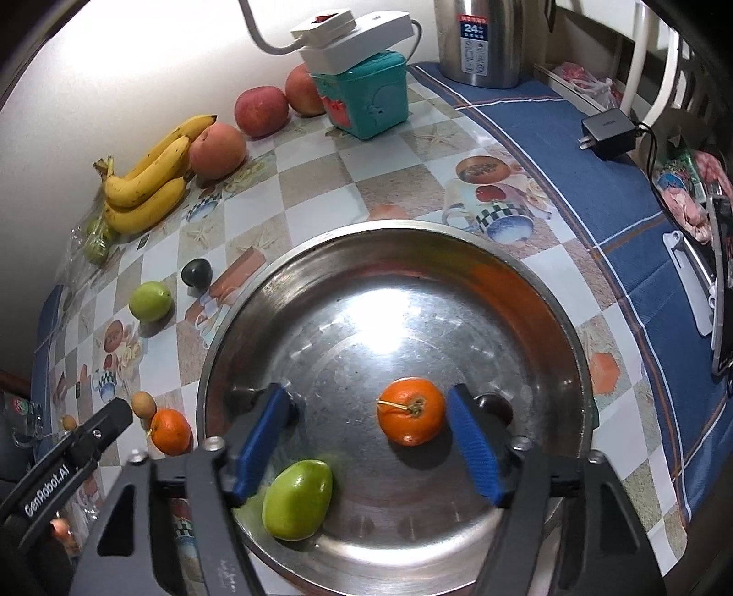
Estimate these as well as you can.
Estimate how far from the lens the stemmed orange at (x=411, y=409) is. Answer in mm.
132 millimetres.
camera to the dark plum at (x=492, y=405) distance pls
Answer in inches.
5.3 inches.
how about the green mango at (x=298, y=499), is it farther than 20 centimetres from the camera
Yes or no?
No.
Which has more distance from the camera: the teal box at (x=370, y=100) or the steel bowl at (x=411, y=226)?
The teal box.
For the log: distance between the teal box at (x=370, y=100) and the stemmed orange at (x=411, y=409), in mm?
267 millimetres.
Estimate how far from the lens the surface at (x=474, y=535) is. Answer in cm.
12.2 centimetres.
